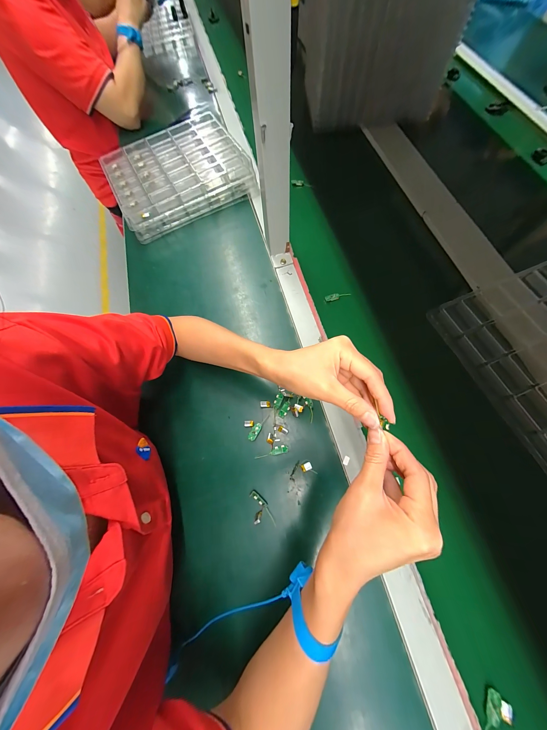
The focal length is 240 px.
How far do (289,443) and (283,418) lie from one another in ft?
0.13

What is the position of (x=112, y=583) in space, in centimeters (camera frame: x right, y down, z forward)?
(-12.1, 16.5, 17.9)

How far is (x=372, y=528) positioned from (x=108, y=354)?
300 mm

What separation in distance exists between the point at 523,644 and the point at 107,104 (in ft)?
5.03

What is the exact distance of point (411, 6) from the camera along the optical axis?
456 mm

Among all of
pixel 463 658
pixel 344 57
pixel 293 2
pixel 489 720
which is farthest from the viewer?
pixel 344 57

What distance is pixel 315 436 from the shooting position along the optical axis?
36.9 centimetres

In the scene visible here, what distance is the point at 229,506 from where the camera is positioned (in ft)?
1.13

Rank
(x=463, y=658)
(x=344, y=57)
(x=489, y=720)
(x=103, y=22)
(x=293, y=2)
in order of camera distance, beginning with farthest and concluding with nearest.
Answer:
(x=103, y=22) → (x=344, y=57) → (x=463, y=658) → (x=489, y=720) → (x=293, y=2)

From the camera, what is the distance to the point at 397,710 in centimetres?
26.9

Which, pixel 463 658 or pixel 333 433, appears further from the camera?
pixel 463 658

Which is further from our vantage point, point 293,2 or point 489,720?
point 489,720

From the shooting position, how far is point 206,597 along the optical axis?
303 millimetres

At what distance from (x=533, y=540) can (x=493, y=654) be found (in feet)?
0.92

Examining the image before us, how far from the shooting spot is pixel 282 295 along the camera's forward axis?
460 mm

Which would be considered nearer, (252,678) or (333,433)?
(252,678)

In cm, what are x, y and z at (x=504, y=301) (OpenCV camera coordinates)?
(39.1, -10.8, 40.3)

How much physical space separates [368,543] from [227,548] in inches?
9.27

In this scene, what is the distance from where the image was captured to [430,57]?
0.51m

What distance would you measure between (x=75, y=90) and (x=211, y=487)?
3.199 ft

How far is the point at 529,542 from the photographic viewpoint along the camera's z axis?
0.59 m

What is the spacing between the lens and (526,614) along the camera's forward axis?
0.50m

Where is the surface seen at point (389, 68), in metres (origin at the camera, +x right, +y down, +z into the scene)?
(0.253, -0.646, 0.518)
